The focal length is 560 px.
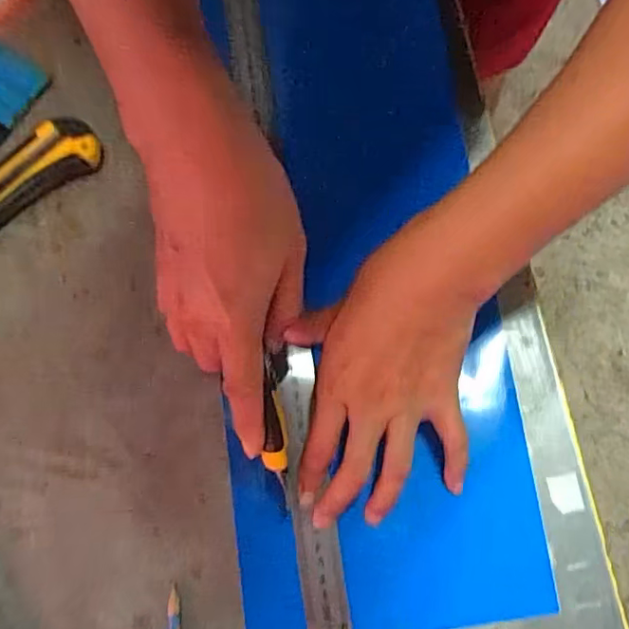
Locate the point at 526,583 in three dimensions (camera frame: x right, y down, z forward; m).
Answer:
(0.136, 0.173, 0.335)

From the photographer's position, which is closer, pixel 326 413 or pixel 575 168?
pixel 575 168

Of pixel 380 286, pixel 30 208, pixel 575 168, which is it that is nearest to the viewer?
pixel 575 168

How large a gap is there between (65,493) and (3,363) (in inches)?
3.97

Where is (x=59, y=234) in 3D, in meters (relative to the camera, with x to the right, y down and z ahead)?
(-0.183, -0.055, 0.427)

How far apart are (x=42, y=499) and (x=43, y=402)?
2.54 inches

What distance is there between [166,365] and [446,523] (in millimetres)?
218

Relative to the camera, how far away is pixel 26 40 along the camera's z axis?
0.468 meters

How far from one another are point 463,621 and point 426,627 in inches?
0.94

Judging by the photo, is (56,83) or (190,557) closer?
(190,557)

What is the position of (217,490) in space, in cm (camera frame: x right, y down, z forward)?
(-6.3, 11.8, 36.4)

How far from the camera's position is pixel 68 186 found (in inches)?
17.09

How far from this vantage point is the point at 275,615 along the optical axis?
336mm

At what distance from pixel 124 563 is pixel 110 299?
0.593 ft

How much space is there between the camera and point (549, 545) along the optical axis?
344mm

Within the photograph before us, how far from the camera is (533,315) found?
394 millimetres

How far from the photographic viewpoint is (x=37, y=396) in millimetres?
390

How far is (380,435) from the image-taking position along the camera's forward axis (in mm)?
330

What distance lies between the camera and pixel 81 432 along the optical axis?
383 mm

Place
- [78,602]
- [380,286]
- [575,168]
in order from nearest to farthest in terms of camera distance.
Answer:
1. [575,168]
2. [380,286]
3. [78,602]

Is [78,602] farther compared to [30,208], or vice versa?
[30,208]

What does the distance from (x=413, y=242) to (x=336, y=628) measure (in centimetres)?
24.1

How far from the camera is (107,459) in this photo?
376 mm
